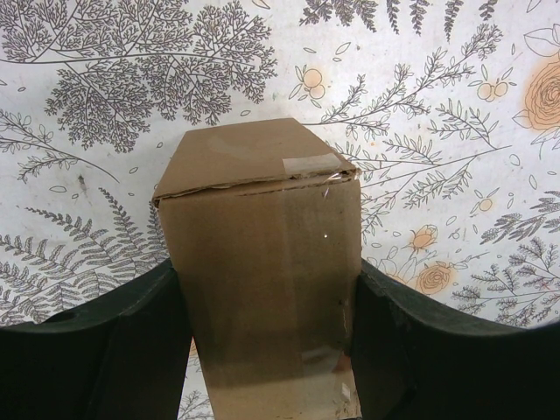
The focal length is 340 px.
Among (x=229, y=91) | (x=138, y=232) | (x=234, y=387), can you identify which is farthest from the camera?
(x=138, y=232)

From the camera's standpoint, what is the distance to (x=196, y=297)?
4.46 inches

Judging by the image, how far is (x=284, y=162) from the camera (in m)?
0.114

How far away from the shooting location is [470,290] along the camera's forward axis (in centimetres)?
26.3

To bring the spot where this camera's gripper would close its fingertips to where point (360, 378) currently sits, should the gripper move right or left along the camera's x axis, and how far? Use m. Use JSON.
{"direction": "right", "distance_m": 0.030}

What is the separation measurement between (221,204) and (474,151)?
0.614ft

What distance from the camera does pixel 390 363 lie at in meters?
0.084

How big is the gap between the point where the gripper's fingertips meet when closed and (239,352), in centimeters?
4.3

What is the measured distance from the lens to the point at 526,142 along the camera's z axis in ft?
0.715

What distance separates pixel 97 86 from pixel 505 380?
7.73 inches

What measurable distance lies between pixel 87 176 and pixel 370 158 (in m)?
0.165

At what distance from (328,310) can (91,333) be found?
7.9cm

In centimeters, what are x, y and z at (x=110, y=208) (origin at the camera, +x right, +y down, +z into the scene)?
(-9.5, -0.3, 20.0)

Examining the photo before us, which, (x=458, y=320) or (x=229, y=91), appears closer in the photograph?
(x=458, y=320)

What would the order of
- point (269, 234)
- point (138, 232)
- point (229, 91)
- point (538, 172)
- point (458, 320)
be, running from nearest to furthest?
point (458, 320) → point (269, 234) → point (229, 91) → point (138, 232) → point (538, 172)

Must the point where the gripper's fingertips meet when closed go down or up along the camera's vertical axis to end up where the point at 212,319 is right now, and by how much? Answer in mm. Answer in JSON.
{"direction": "down", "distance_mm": 18}

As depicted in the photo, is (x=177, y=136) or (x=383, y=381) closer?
(x=383, y=381)

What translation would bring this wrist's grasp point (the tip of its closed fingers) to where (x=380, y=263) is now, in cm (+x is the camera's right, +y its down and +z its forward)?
(7.7, 1.8, 9.2)

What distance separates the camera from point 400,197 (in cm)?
22.2

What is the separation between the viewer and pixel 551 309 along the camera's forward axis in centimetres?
28.4

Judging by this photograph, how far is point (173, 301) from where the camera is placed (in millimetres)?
107

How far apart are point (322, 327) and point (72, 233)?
163 millimetres

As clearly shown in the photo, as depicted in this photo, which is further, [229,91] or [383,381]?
[229,91]

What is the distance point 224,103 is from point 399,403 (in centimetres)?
15.8

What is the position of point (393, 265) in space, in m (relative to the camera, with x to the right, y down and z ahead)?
(0.086, 0.037, 0.244)

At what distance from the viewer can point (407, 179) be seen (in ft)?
0.714

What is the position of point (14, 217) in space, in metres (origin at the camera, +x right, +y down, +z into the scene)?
(-0.149, 0.002, 0.195)
